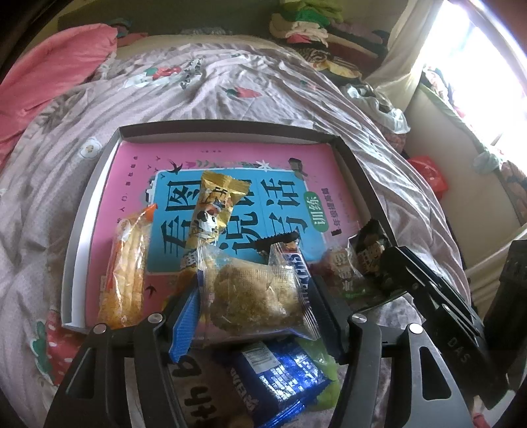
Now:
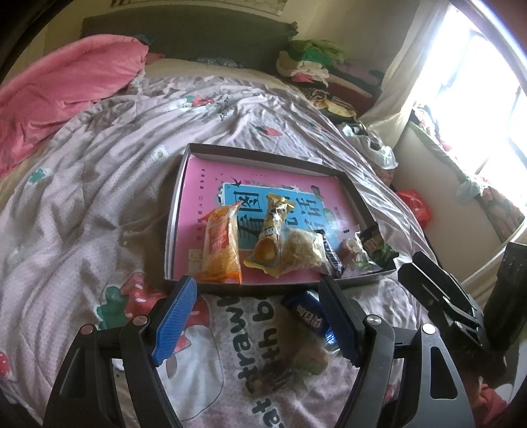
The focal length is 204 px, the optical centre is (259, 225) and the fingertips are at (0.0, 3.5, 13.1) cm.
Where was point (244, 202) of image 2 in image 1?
[180, 197]
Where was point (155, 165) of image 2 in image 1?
[84, 163]
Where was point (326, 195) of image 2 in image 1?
[311, 170]
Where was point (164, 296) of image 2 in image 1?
[73, 340]
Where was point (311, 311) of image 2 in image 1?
[244, 384]
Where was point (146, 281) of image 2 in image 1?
[58, 320]
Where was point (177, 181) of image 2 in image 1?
[89, 183]
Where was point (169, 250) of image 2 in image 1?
[74, 280]
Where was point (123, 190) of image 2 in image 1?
[46, 205]
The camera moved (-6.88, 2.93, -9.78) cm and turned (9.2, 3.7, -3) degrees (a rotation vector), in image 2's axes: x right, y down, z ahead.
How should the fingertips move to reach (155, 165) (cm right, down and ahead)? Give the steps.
In image 1: (84, 163)
Lens distortion: too large to triangulate
Depth by eye ≈ 26.1 cm
Right of the camera ≈ -15.1 cm
Down from the camera ≈ -8.8 cm
From the fingertips = (right, down, depth) - fingertips = (-15.1, -8.8, 26.1) - (0.0, 3.5, 13.1) = (-15.1, -12.3, 13.0) cm
Would closing now pinch that exact spot? no
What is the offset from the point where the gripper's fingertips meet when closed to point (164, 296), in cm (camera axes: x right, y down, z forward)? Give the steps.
In image 1: (73, 340)
Lens distortion: too large to triangulate
Depth by eye ≈ 16.0 cm
Right of the camera ≈ -8.5 cm
Down from the camera ≈ 6.4 cm
From the fingertips = (right, down, depth) - fingertips = (-8.5, 6.4, 16.0) - (0.0, 3.5, 13.1) = (-8.5, 2.9, 2.9) cm
Would closing now pinch that exact spot? no
